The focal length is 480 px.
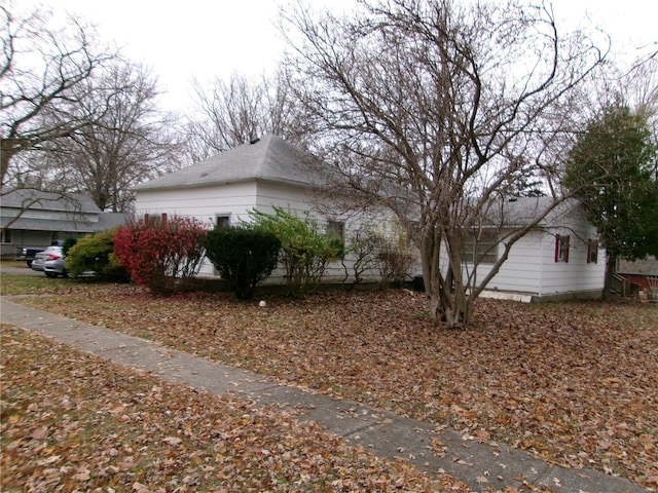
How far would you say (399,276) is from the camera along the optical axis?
16719 millimetres

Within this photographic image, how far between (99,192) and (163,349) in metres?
37.4

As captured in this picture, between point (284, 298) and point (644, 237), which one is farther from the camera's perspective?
point (644, 237)

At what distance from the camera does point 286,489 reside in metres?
3.35

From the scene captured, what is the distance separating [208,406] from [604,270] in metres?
21.4

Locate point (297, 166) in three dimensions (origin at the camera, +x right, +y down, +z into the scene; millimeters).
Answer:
(-926, -2353, 14305)

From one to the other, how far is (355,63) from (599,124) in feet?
15.6

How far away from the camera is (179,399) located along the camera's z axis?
4.88 meters

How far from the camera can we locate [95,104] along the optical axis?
16.0 meters

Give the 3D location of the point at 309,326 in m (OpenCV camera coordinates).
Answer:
(-0.38, 1.58, 9.63)

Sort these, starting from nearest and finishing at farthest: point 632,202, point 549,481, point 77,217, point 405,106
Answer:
point 549,481 → point 405,106 → point 632,202 → point 77,217

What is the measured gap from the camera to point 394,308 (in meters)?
12.8

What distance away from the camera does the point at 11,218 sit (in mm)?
32250

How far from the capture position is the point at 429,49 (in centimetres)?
857

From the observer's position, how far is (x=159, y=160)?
118 feet

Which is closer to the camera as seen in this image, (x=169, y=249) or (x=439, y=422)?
(x=439, y=422)

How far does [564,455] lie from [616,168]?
8.70 m

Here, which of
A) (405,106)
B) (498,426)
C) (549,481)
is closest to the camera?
(549,481)

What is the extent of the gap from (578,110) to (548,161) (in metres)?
1.04

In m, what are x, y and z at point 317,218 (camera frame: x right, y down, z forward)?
(-0.37, -0.88, 15.01)

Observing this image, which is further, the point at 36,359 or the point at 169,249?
the point at 169,249

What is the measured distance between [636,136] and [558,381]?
10.5m

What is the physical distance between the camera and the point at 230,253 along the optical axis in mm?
11469
